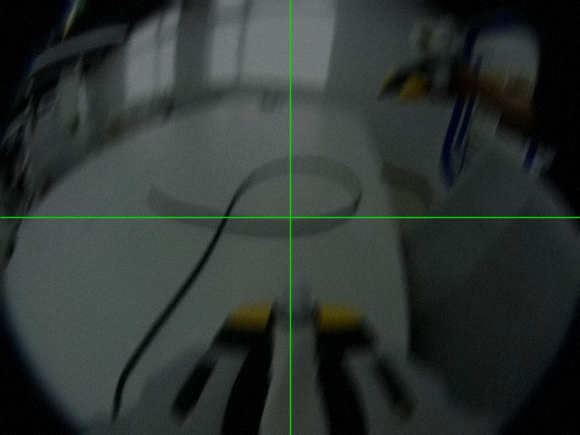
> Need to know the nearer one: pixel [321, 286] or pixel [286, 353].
Pixel [286, 353].
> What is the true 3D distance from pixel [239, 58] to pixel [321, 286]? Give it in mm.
About 2662 mm.
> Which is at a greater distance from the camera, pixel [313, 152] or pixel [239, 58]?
Pixel [239, 58].
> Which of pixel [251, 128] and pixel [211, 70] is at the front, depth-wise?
Pixel [251, 128].
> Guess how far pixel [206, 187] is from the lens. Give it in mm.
About 344 mm.
